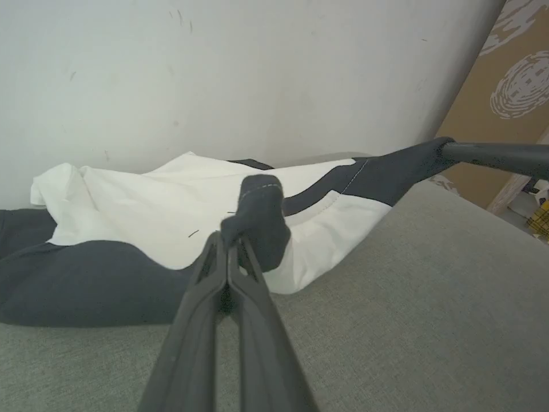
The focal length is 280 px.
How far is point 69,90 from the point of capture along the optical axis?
1.162 feet

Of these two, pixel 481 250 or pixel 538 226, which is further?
pixel 538 226

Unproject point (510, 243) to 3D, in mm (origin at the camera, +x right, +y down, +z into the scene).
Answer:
(329, 52, 424)

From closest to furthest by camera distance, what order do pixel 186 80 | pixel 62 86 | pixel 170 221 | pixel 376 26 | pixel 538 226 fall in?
pixel 170 221 < pixel 62 86 < pixel 186 80 < pixel 376 26 < pixel 538 226

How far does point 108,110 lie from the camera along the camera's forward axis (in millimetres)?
401

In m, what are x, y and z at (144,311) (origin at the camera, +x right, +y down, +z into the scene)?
(-0.093, 0.076, 0.192)

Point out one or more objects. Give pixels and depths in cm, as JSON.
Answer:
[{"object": "pale wall", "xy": [158, 69], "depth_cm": 41.1}]

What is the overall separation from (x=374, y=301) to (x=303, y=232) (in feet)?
0.37

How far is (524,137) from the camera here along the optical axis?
0.83 m

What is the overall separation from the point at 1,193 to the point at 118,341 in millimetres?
379

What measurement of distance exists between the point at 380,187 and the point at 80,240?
260 mm

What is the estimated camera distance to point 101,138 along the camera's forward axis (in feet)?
1.37

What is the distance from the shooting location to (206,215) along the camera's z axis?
31.5 cm

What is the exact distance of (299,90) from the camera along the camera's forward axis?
60.5 cm

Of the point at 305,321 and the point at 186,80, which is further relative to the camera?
the point at 186,80

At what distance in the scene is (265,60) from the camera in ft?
1.68

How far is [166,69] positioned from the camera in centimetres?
41.8

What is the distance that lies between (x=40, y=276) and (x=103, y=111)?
0.30 meters
